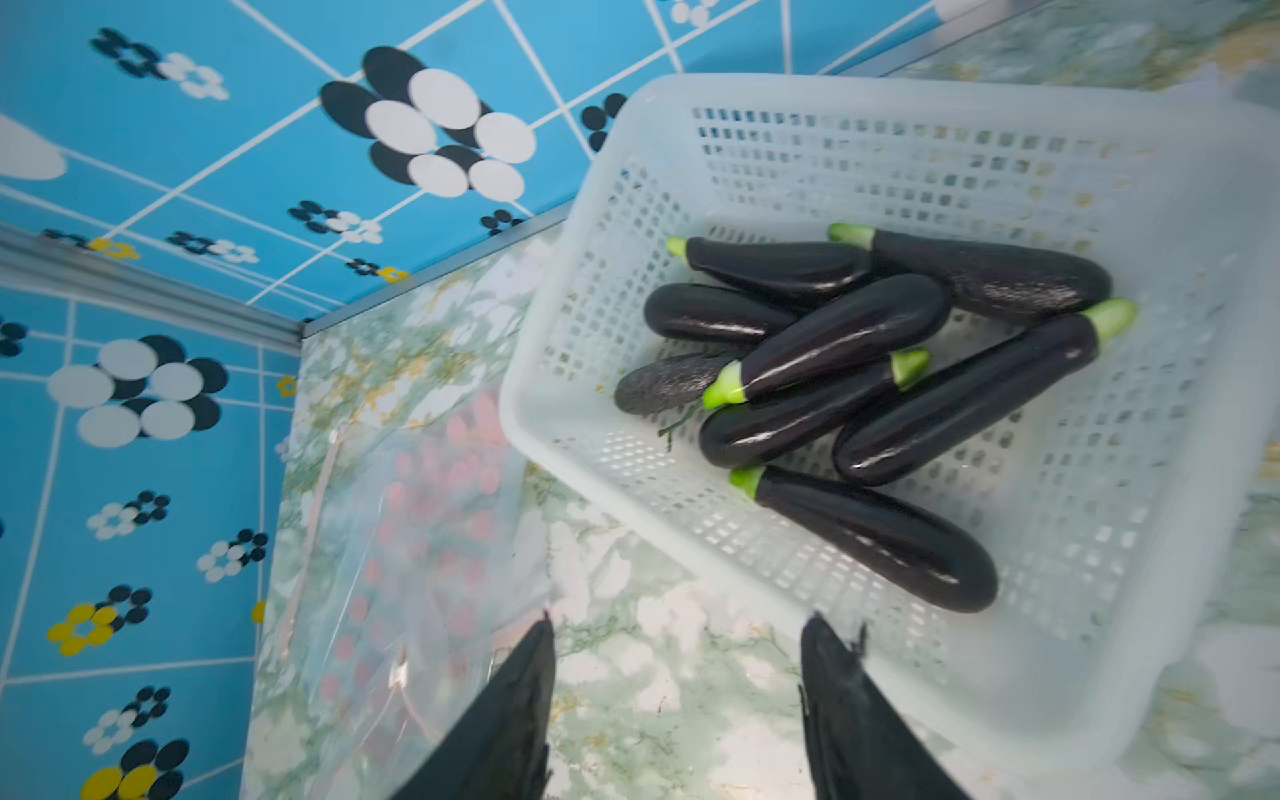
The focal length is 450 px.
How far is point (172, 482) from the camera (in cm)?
54.9
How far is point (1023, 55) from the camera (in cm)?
33.0
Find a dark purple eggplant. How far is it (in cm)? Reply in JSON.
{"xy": [891, 315], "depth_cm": 27.0}
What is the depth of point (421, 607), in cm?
44.1
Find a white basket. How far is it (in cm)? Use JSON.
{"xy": [1095, 493], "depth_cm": 21.4}
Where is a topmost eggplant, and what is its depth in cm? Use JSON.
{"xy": [1015, 285], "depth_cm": 25.2}
